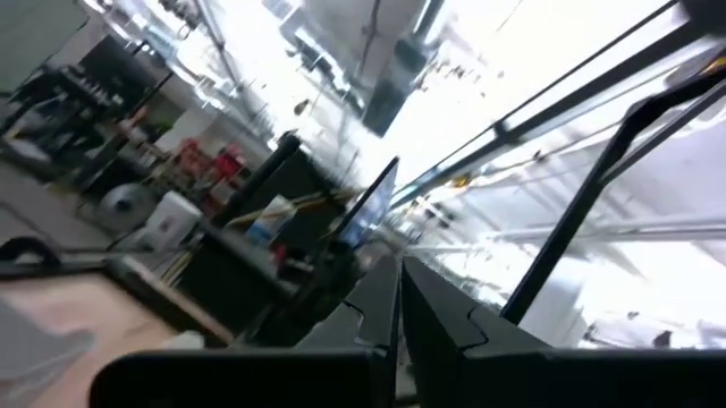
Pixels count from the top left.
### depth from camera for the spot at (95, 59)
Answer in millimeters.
around 3581 millimeters

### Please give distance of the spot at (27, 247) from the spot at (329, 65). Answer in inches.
around 155.5 inches

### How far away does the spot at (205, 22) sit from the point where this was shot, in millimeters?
around 4470 millimeters

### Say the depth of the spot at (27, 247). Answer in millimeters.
around 544 millimeters

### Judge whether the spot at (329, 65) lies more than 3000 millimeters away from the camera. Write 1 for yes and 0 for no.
1

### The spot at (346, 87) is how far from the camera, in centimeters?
around 429.0 centimeters

